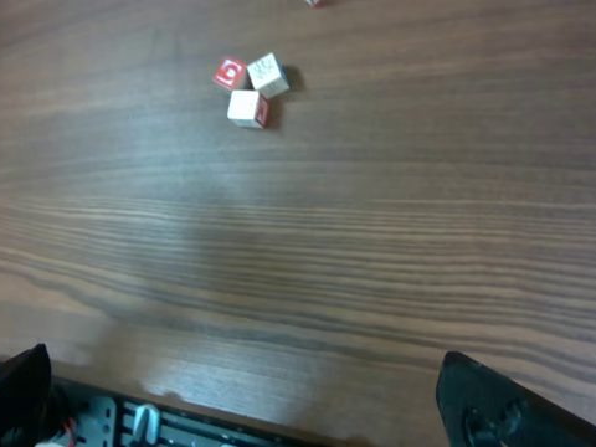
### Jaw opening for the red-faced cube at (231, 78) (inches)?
1.5 inches

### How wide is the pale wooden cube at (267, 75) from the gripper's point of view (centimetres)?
3.3 centimetres

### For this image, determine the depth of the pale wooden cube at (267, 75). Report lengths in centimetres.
40.6 centimetres

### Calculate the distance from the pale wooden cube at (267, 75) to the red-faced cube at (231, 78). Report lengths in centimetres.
4.1 centimetres

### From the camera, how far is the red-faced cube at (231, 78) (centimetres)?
42.3 centimetres

